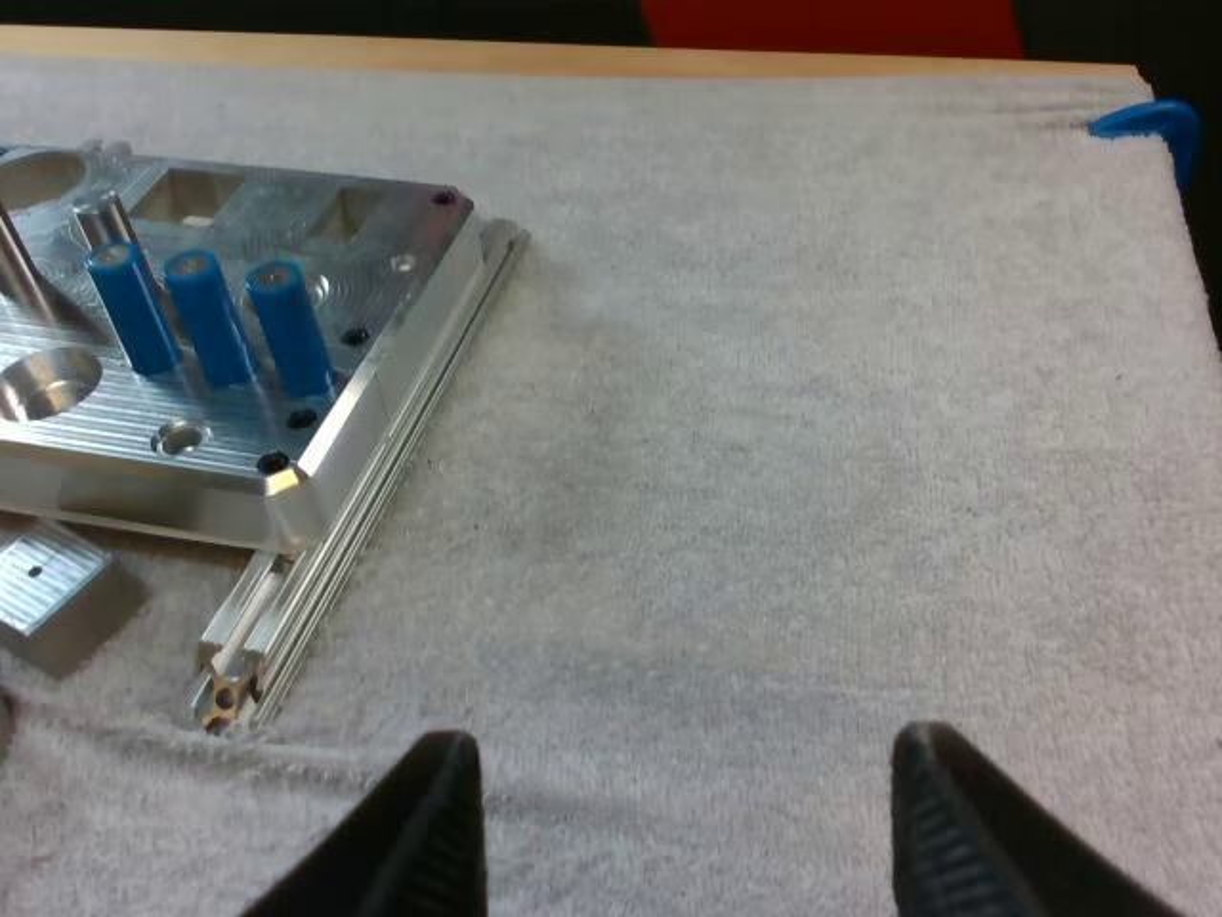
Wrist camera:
What's the overall length of the blue cylinder located at x=117, y=266? Tell me briefly.
Maybe 5.0 cm.

Does the width of the blue cylinder located at x=117, y=266 exceed 4 cm?
nope

Give me the depth of the blue cylinder located at x=117, y=266. Tell me briefly.
Close to 39.5 cm.

